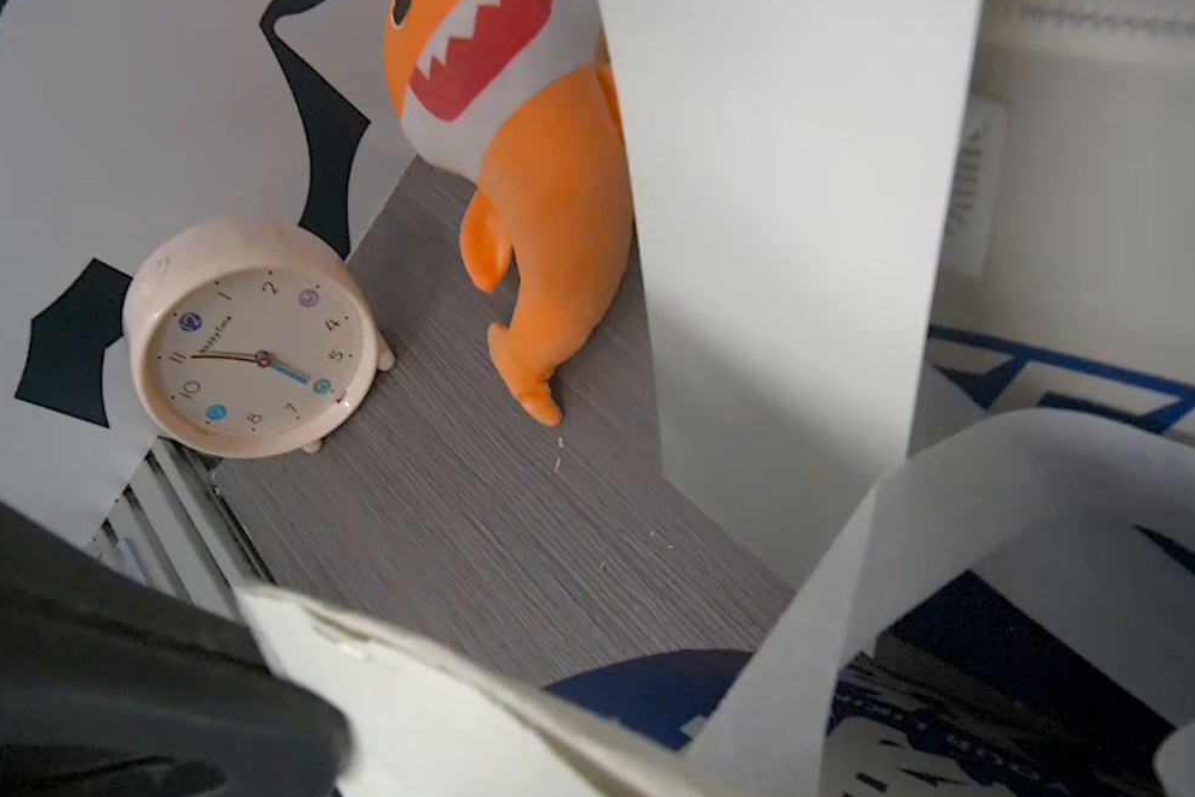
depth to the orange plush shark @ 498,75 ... 37cm
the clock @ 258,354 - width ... 12cm
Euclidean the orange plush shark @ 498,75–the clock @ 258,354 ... 19cm
